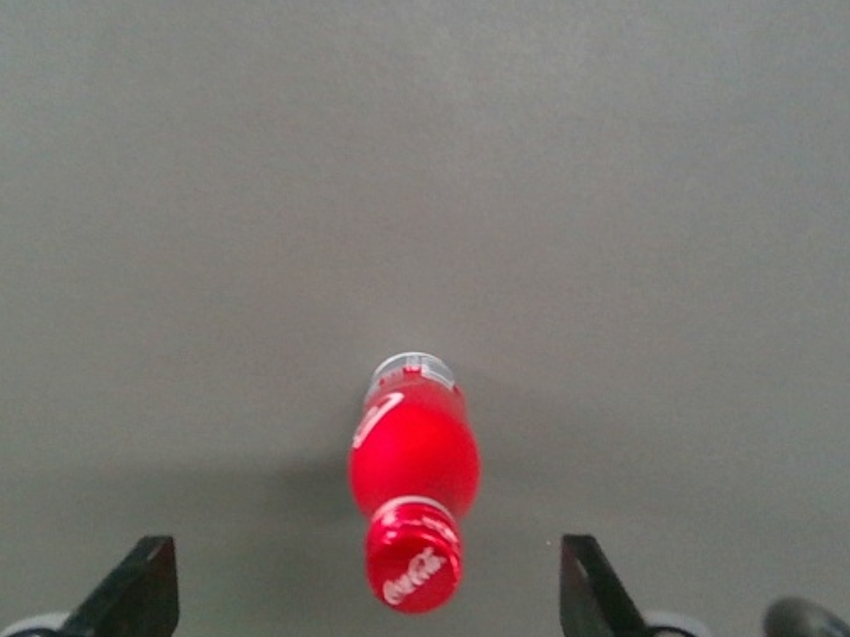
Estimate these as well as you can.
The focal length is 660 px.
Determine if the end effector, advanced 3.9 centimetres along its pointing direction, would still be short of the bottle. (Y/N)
Y
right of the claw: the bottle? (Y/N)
Y
